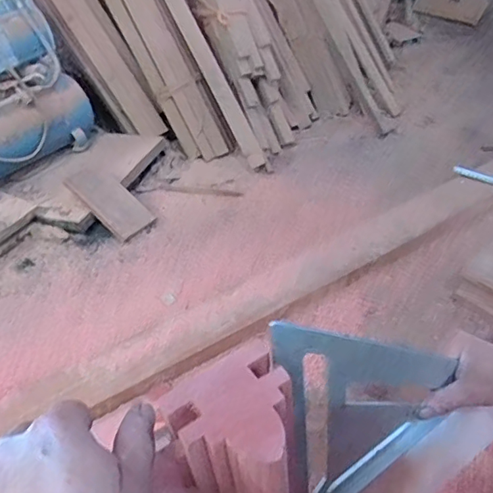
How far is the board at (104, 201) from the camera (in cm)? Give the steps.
Edges: (77, 172), (139, 231)
Physical size: about 20.9 cm
Size in pixels = sqrt((139 - 77)^2 + (231 - 172)^2) = 86 px
Focal length: about 490 px
Distance from the camera = focal length * physical size / size in pixels = 490 * 20.9 / 86 = 119.1 cm
